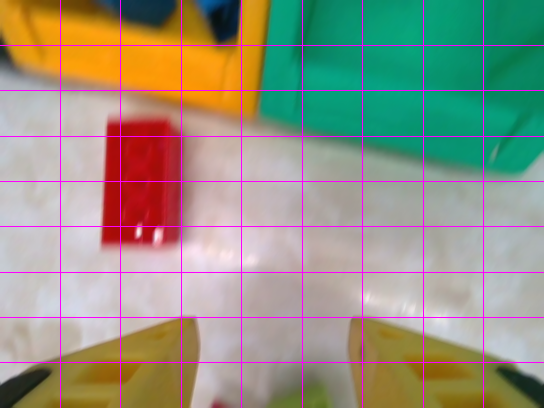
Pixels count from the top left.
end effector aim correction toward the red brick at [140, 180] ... Left: 2.5 inches, up: 0.5 inches
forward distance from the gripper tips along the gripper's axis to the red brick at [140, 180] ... 3.3 inches
